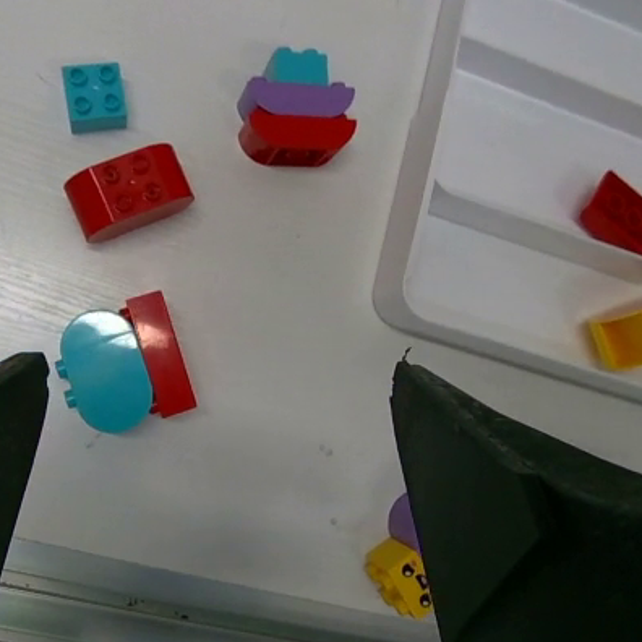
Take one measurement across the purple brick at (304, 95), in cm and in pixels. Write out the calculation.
Actual size ≈ 6.5 cm
Opposite edges: (240, 98), (353, 94)
Apparent size = √((353 - 240)² + (98 - 94)²) = 113 px
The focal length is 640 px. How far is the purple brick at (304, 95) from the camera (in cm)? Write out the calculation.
Depth = focal length × actual size / apparent size = 640 × 6.5 / 113 = 36.8 cm
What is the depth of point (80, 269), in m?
0.352
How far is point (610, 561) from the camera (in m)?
0.062
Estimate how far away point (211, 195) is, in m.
0.372
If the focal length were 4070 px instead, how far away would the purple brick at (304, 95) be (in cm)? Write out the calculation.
Depth = focal length × actual size / apparent size = 4070 × 6.5 / 113 = 234.1 cm
